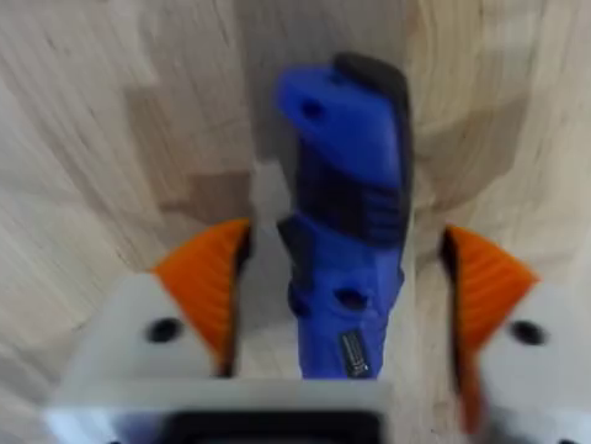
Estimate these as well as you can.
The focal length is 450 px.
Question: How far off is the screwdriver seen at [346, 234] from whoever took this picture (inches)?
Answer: About 6.3 inches.

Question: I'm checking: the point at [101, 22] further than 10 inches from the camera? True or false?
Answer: False.

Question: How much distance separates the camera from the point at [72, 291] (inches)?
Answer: About 9.3 inches.

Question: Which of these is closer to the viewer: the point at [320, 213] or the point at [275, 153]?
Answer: The point at [320, 213].

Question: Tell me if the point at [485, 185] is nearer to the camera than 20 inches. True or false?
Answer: True.

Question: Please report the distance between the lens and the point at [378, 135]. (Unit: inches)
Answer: About 6.4 inches.

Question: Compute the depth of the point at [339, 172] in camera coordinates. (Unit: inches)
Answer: About 5.9 inches.

